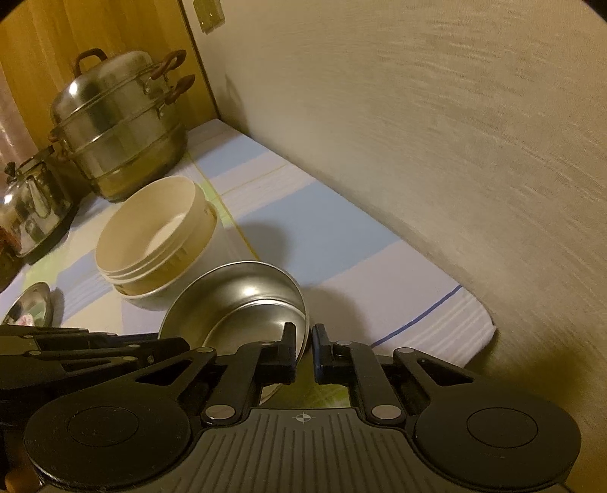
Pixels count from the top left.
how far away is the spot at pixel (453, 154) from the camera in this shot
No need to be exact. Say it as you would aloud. One hundred sixty-five millimetres
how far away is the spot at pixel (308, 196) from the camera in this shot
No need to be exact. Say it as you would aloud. Three hundred forty-eight millimetres
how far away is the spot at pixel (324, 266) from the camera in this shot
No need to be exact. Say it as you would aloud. Two hundred sixty-six millimetres
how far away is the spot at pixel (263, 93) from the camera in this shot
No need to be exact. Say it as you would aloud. Three hundred ninety-two millimetres
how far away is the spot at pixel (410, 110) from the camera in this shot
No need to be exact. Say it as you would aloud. One hundred seventy-seven millimetres
